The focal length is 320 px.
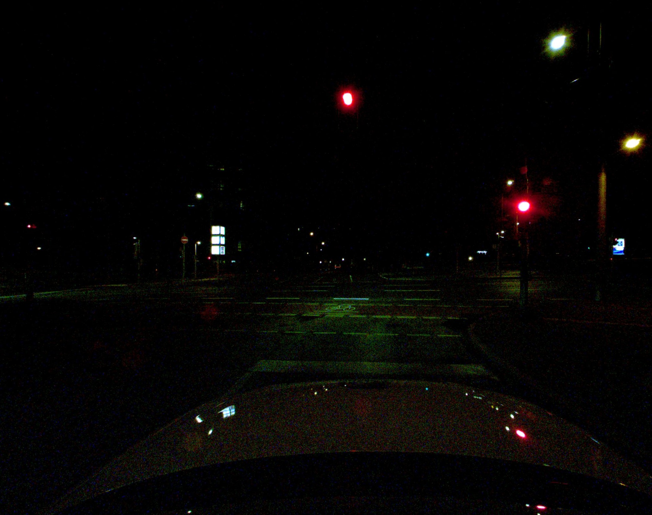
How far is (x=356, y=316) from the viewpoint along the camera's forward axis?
9053 millimetres

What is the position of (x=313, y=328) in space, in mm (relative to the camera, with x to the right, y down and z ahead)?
(-263, 1638, 7439)

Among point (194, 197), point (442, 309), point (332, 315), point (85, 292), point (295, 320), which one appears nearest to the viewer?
point (295, 320)

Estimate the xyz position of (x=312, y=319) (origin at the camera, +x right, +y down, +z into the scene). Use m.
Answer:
(-0.35, 1.67, 8.62)

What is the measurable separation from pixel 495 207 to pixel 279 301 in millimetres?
44289

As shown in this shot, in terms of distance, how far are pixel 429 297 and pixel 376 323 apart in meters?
6.29

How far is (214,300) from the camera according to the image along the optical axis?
14.0m

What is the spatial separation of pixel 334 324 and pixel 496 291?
10709 millimetres

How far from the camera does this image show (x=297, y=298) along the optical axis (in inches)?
538

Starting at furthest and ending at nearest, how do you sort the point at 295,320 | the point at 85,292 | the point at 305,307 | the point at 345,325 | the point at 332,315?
the point at 85,292, the point at 305,307, the point at 332,315, the point at 295,320, the point at 345,325

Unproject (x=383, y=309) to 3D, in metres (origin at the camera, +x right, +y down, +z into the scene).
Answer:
(1.91, 1.71, 10.29)

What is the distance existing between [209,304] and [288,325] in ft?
18.2

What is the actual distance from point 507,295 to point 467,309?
4.99 metres

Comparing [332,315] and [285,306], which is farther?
[285,306]

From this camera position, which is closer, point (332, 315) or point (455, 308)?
point (332, 315)

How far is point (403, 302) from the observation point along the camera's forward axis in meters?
12.0

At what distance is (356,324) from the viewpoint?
25.7 ft

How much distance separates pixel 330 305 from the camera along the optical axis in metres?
11.2

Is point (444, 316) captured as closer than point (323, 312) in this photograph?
Yes

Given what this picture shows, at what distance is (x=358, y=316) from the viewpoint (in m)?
9.07

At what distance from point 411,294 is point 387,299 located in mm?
2227

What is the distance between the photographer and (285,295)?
14874 millimetres

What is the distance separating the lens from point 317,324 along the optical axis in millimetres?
8045
